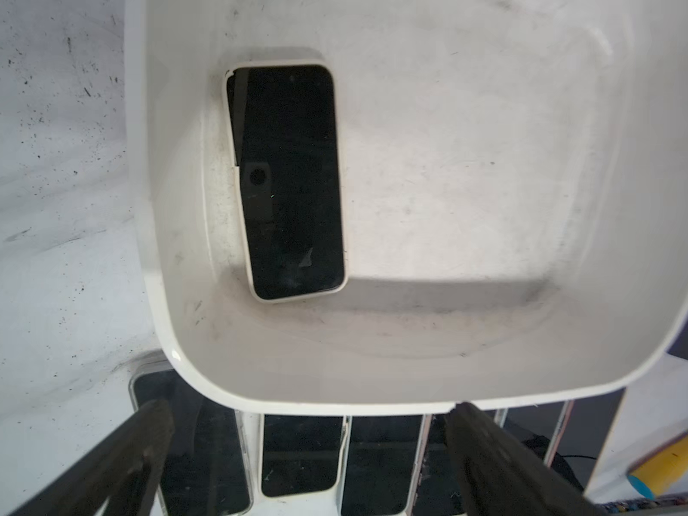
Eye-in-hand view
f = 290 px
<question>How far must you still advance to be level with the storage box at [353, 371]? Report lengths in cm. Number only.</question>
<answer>7.6</answer>
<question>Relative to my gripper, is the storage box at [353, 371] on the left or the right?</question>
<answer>right</answer>
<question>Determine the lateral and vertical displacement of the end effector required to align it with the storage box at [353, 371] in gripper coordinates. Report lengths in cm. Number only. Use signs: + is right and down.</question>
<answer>2.7, 6.4</answer>
